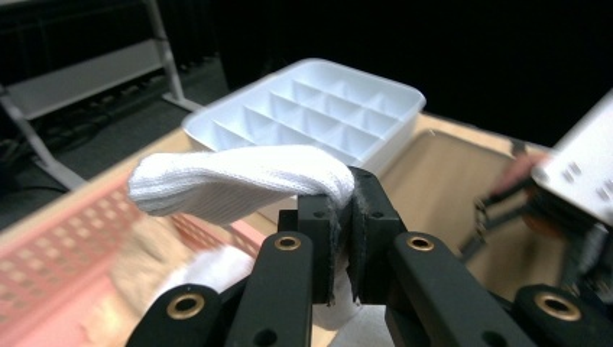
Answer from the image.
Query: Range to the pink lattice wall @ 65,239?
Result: approx. 312 millimeters
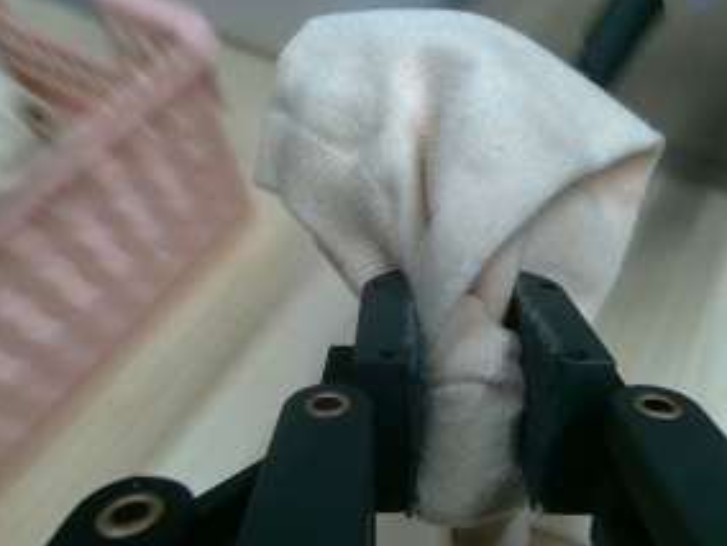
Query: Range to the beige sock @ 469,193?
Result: approx. 87 millimeters
